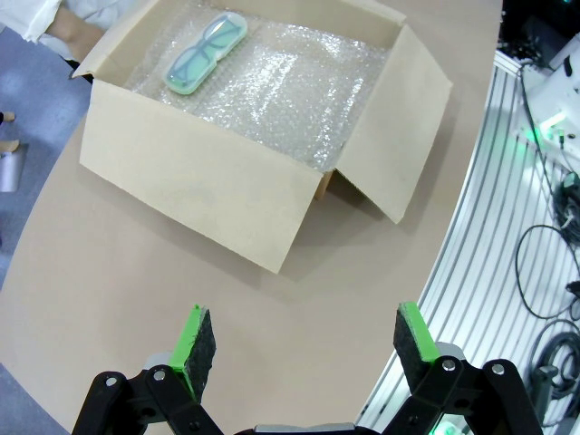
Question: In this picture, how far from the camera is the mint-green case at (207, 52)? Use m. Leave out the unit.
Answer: 0.439

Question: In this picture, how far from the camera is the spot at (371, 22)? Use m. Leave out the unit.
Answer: 0.398

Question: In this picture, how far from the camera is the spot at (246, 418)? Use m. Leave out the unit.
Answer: 0.368

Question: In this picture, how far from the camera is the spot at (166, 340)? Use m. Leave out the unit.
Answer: 0.391

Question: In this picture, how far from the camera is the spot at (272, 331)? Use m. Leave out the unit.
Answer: 0.392

